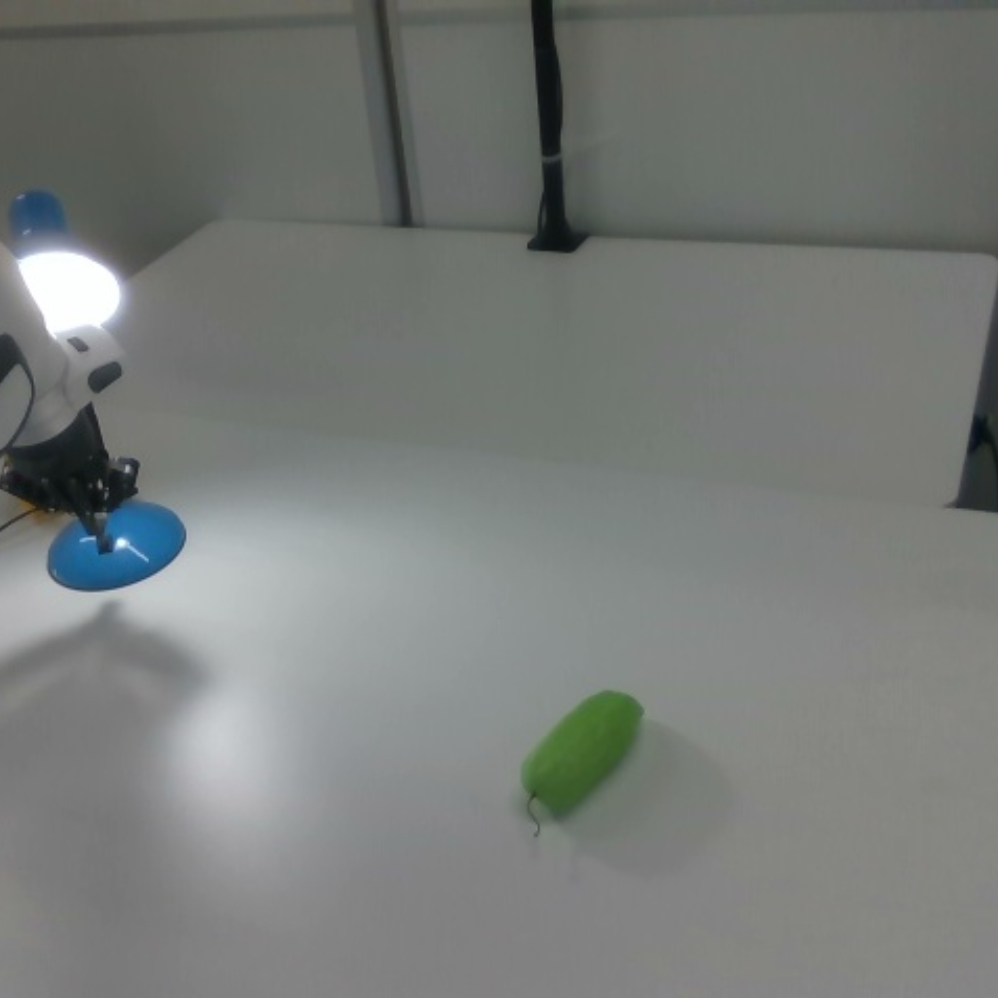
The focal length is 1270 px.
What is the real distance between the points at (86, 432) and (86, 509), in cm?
10.7
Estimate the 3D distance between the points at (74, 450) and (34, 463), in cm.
3.4
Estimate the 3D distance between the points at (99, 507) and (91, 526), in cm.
3.2
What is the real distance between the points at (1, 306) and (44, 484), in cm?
23.5
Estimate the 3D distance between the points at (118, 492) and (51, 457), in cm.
9.0
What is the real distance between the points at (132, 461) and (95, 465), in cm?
3.8
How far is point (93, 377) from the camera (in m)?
1.05
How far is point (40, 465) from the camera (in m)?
1.07
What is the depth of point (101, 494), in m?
1.17
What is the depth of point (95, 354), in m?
1.05
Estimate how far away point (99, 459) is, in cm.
111.2
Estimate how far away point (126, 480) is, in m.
1.13
